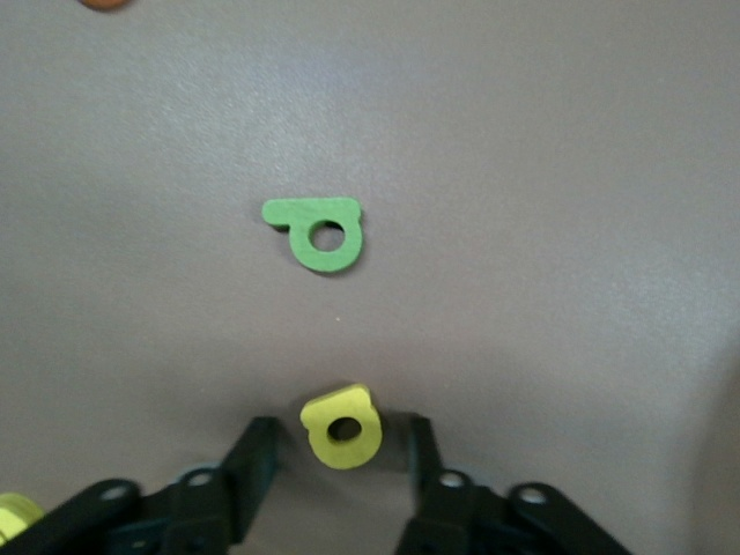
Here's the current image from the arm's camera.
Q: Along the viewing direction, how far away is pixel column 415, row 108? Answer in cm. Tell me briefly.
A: In camera coordinates, pixel column 415, row 108 has a depth of 15.4 centimeters.
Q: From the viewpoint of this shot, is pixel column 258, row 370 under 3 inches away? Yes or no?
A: no
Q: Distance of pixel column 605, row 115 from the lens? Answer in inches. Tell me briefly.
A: Pixel column 605, row 115 lies at roughly 6.1 inches from the camera.
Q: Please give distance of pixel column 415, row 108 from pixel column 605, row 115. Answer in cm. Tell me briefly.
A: distance from pixel column 415, row 108 to pixel column 605, row 115 is roughly 6.6 centimeters
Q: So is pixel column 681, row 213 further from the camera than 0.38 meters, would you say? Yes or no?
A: no
